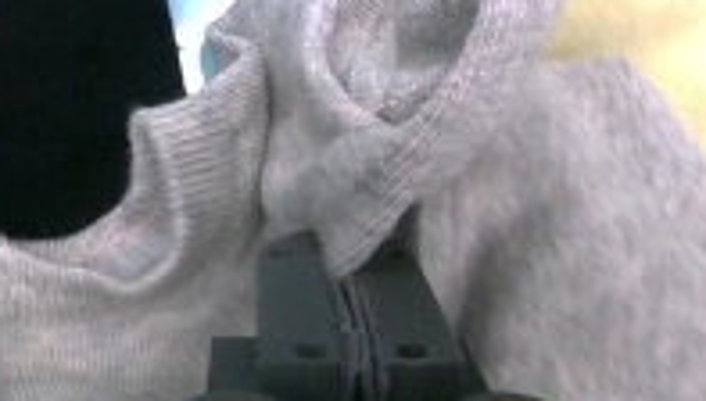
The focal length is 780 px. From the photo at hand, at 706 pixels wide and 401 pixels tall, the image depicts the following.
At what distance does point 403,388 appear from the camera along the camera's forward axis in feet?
0.259

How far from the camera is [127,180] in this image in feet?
0.432

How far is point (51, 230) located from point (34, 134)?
0.016 metres

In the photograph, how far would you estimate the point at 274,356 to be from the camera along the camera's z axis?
7.8 cm

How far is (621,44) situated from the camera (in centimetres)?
15.6

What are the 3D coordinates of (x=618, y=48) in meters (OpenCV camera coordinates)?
(0.049, -0.028, 0.156)

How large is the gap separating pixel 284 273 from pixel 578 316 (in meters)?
0.034

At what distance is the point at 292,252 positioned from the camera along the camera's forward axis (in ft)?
0.337

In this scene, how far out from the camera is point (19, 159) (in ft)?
0.402

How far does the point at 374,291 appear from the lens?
0.304 feet

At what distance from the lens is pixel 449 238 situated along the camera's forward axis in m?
0.099

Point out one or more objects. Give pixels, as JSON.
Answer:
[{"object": "grey sock", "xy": [424, 177]}]

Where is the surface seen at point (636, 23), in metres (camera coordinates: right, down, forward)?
(0.052, -0.033, 0.155)
